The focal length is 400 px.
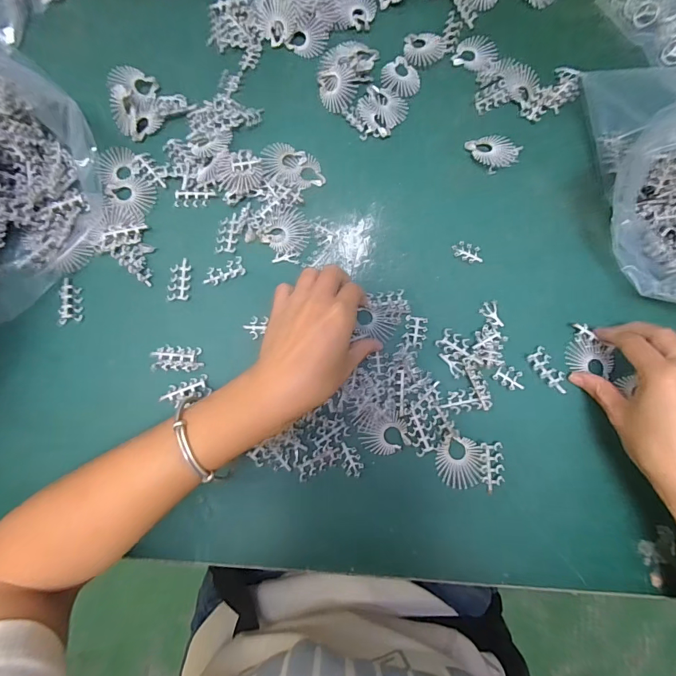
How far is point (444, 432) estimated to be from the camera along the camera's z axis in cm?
33.2

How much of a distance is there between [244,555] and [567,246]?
1.296 feet

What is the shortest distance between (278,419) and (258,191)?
0.728ft

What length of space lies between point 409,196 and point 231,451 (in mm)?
279

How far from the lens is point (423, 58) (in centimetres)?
40.7

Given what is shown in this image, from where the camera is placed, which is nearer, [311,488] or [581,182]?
[311,488]

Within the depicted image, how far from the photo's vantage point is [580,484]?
329mm

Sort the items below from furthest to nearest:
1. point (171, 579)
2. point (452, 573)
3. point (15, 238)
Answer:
point (171, 579)
point (15, 238)
point (452, 573)

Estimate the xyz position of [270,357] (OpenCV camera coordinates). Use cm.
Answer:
(-4.8, 1.3, 27.7)

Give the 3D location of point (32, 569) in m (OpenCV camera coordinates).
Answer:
(-0.174, 0.132, 0.225)

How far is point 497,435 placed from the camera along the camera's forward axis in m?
0.333

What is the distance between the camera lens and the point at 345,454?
33.1 cm

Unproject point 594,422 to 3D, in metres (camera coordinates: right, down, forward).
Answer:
(0.219, 0.072, 0.338)

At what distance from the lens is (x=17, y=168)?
349mm

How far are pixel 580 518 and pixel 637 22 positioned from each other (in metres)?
0.500

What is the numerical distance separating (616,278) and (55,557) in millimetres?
478

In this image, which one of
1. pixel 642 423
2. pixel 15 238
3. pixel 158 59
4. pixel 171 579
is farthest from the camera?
pixel 171 579

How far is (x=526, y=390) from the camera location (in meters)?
0.341

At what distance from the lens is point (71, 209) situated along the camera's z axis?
35.8 cm

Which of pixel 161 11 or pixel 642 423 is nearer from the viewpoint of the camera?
pixel 642 423

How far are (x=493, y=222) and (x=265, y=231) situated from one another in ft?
0.703

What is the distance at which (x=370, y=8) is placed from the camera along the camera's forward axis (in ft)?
1.350

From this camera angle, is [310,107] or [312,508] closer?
[312,508]
